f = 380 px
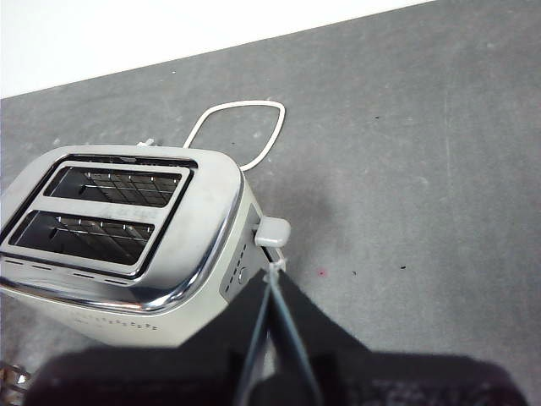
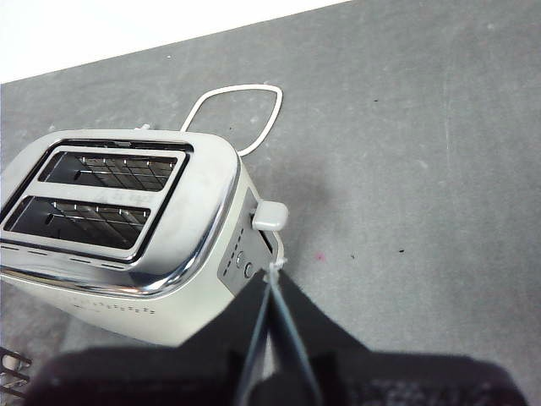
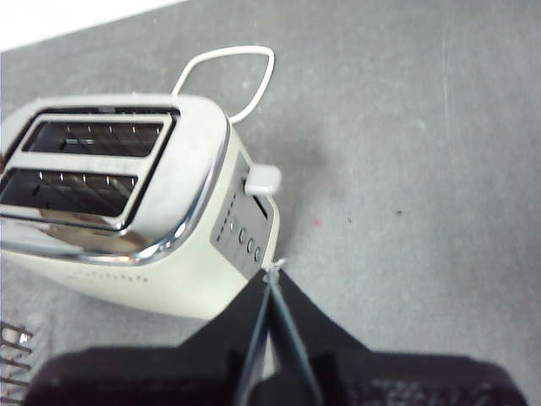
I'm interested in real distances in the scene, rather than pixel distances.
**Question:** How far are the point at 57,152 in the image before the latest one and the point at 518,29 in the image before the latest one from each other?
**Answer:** about 62.6 centimetres

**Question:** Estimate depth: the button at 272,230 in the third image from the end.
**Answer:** about 32.4 centimetres

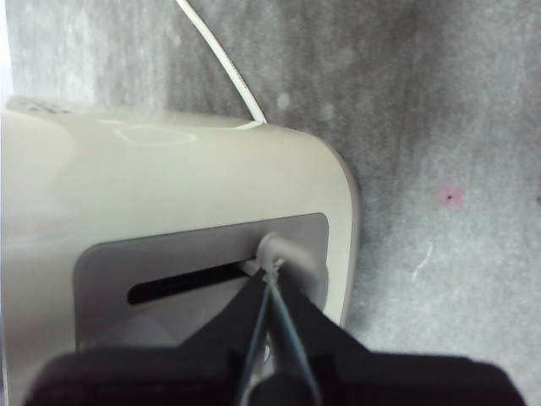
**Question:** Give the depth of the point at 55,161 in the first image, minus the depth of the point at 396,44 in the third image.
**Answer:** -14.8 centimetres

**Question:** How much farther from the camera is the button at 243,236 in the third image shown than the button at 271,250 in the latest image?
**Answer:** 18.8 centimetres

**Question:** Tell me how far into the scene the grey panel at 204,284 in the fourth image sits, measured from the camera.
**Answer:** about 13.0 centimetres

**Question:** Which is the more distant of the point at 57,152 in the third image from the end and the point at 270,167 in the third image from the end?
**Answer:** the point at 270,167 in the third image from the end

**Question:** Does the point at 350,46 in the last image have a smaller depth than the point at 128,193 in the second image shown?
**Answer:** yes

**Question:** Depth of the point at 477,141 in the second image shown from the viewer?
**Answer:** about 46.5 centimetres

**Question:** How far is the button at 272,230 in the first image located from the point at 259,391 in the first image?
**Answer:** about 22.0 centimetres

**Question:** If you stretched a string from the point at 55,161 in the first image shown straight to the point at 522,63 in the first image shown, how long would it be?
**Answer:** about 61.4 centimetres

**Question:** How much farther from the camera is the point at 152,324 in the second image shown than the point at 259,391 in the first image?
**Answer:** 21.6 centimetres

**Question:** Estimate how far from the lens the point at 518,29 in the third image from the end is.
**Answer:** about 55.3 centimetres

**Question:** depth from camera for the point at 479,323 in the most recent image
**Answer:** about 17.2 centimetres

